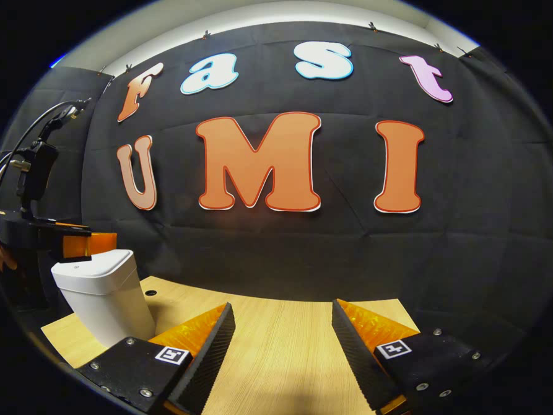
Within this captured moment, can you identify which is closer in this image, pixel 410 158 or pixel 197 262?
pixel 410 158

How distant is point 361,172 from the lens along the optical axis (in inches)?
19.37

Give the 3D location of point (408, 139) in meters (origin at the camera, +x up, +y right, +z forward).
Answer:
(0.228, 0.378, 0.443)

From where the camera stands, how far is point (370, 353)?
0.06 metres

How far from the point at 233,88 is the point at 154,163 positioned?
412 millimetres

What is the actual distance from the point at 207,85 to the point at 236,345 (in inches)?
36.47

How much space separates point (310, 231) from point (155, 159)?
0.61m

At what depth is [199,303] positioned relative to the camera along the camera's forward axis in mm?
589

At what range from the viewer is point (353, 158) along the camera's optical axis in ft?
1.60

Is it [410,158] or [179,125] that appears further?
[179,125]

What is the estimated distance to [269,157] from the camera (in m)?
0.53

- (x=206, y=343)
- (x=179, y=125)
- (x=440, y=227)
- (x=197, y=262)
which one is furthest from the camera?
(x=197, y=262)

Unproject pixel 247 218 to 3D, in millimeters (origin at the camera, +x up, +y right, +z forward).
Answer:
(-38, -86, 580)

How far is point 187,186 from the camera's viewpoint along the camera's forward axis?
60.0cm

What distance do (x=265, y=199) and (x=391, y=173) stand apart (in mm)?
367

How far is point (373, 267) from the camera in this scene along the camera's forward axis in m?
0.55

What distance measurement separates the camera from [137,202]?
645 millimetres
